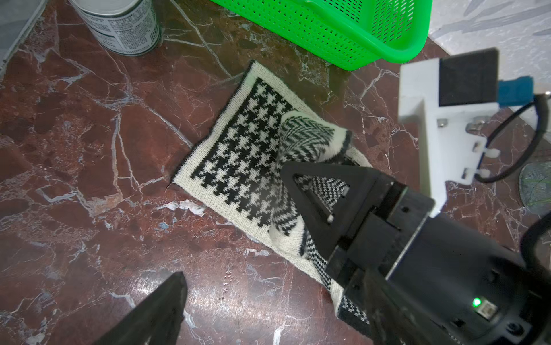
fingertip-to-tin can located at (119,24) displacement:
Left by 15 cm, up by 12 cm, forward by 17 cm
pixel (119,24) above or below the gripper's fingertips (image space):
Above
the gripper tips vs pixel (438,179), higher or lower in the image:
Lower
